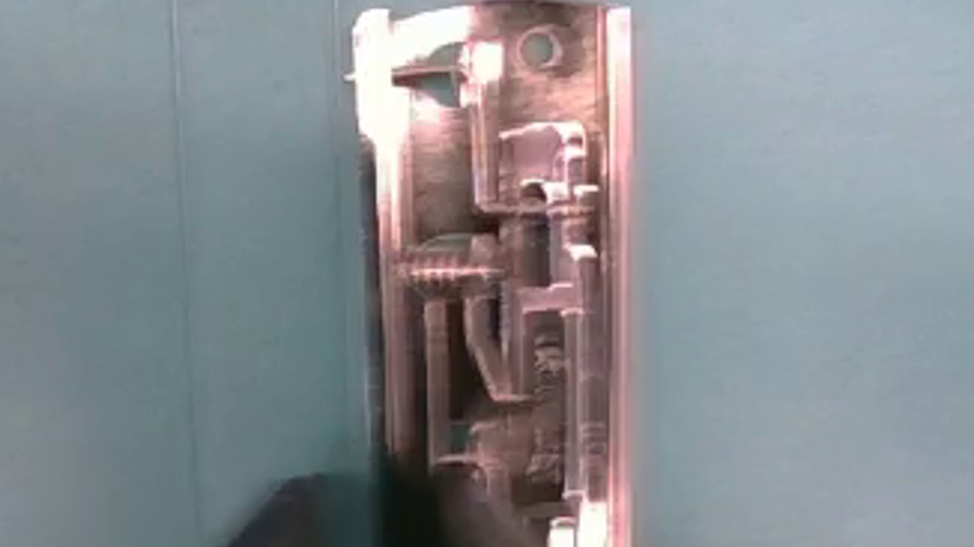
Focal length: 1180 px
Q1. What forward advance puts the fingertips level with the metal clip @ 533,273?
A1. 1.6 centimetres

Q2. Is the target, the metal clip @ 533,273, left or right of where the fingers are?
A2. right

